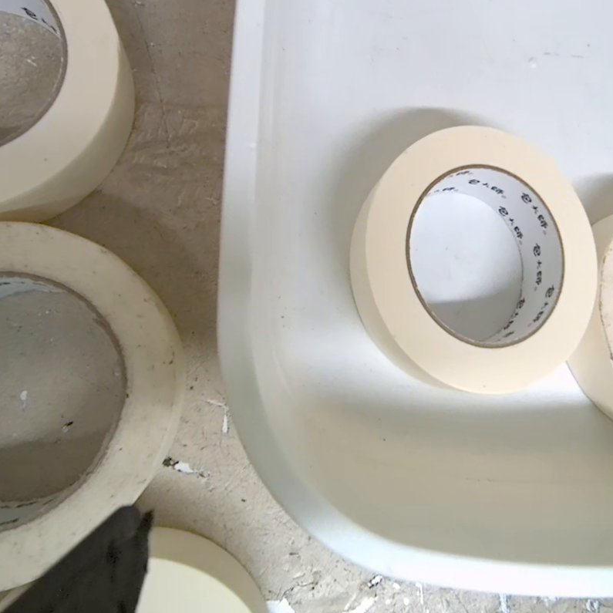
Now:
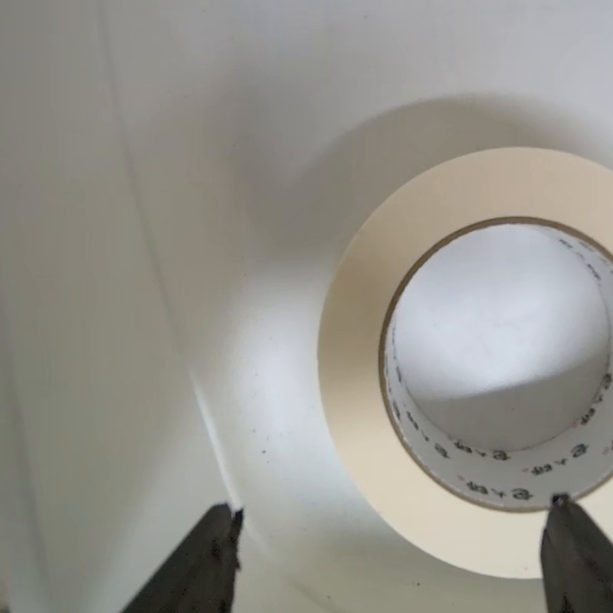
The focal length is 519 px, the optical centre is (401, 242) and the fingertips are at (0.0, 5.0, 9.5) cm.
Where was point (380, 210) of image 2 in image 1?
[407, 151]
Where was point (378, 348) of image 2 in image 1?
[407, 225]
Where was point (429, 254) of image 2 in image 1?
[445, 175]
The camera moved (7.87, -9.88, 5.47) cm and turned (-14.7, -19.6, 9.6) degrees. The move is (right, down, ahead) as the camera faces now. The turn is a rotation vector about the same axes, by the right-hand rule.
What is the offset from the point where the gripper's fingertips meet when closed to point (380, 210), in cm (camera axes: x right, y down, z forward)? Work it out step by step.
In image 1: (407, 151)
Lens distortion: small
Corrected for the turn = (407, 151) rotated by (14.7, 19.6, -9.6) degrees = (571, -24)
Parallax in y = -24 - 210 = -234 px
Pixels from centre = -24 - 242 = -266 px
Depth = (focal length × move down - pixels from centre × move ahead) / parallax = (519 × (-9.88) - (-266) × 5.47) / (-234) = (-5127.72 - (-1455.02)) / (-234) = -3672.7 / (-234) = 15.7 cm
Right of the camera = (x - centre x) × depth / focal length = (380 - 401) × 15.7 / 519 = -0.6 cm
Down from the camera = (y - centre y) × depth / focal length = (210 - 242) × 15.7 / 519 = -1.0 cm
From the fingertips = (right, down, depth) - fingertips = (-0.6, -1.0, 15.7) - (0.0, 5.0, 9.5) = (-0.6, -6.0, 6.2) cm
Would closing now pinch that exact spot? no
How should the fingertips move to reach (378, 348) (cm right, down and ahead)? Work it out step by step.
In image 1: (407, 225)
Lens distortion: small
Corrected for the turn = (407, 225) rotated by (14.7, 19.6, -9.6) degrees = (582, 64)
Parallax in y = 64 - 348 = -284 px
Pixels from centre = 64 - 242 = -178 px
Depth = (focal length × move down - pixels from centre × move ahead) / parallax = (519 × (-9.88) - (-178) × 5.47) / (-284) = (-5127.72 - (-973.66)) / (-284) = -4154.06 / (-284) = 14.6 cm
Right of the camera ≈ -0.6 cm
Down from the camera ≈ 2.8 cm
From the fingertips = (right, down, depth) - fingertips = (-0.6, 2.8, 14.6) - (0.0, 5.0, 9.5) = (-0.6, -2.2, 5.1) cm
Would closing now pinch that exact spot? no
